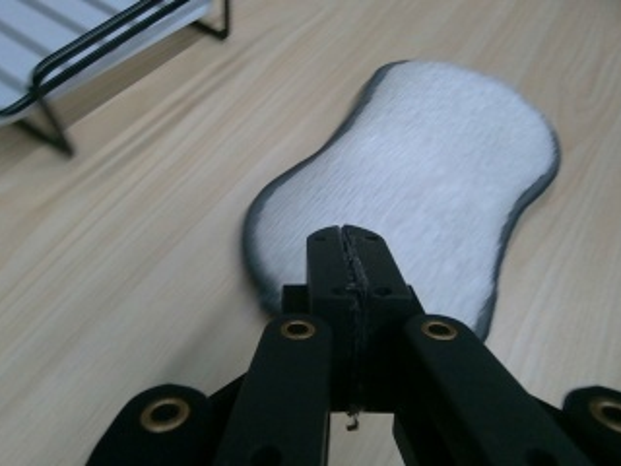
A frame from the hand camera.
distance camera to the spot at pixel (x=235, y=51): 23 cm
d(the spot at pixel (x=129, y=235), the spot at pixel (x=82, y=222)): 2 cm
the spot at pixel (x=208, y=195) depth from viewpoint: 18 cm
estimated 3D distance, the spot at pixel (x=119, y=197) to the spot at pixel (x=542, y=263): 18 cm
